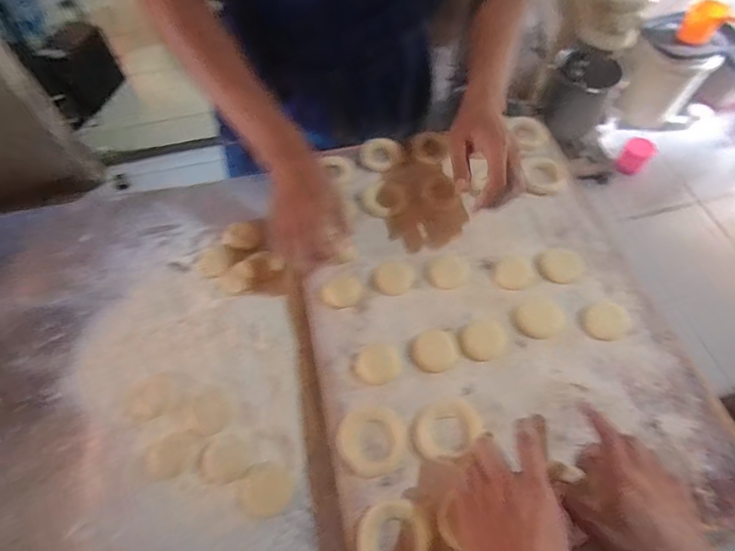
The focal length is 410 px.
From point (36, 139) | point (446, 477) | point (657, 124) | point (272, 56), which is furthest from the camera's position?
point (657, 124)

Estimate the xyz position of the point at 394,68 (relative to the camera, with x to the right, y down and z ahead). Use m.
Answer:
(0.042, -0.315, 0.640)

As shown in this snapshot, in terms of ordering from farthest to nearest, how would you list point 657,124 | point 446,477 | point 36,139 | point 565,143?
point 657,124 → point 565,143 → point 36,139 → point 446,477

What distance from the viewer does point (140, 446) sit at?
0.463 metres

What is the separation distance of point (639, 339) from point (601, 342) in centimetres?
4.8

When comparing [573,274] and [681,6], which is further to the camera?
[681,6]

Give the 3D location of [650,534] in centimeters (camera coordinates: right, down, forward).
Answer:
(22.1, 20.2, 30.8)

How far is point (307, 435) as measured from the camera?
47.8 cm

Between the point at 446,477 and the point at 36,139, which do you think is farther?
the point at 36,139

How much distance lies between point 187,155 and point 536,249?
202.7 cm

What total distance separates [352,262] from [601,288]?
32.0cm

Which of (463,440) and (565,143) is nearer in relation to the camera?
(463,440)

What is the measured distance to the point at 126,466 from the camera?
45.5 cm

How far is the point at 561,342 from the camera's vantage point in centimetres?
47.9

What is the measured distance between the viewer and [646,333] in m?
0.485

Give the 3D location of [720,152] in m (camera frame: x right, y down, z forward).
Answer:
(1.824, -0.635, 2.109)

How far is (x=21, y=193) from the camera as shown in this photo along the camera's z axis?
5.178ft

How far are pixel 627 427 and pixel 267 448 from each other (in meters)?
0.399

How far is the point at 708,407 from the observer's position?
1.452 ft

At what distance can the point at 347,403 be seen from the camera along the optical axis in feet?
1.490

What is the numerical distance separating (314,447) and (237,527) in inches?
4.31

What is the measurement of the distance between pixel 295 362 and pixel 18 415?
33.2 cm

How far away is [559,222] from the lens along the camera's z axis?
22.61 inches
